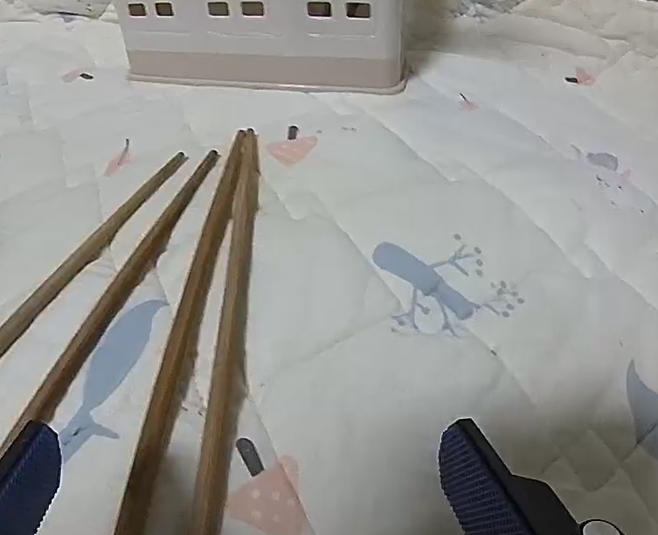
Range to the spot at <253, 365>? A rough figure will do. Answer: around 0.17 meters
Range to the spot at <655, 460>? A rough figure will do. Answer: around 0.14 meters
Range to the spot at <635, 11>? A rough figure will do. Answer: around 0.32 meters
Range to the spot at <641, 42>? A rough figure will do. Answer: around 0.33 meters
Range to the spot at <280, 350>? A rough figure will do. Answer: around 0.18 meters
Range to the spot at <184, 53>? A rough figure will do. Answer: around 0.32 meters
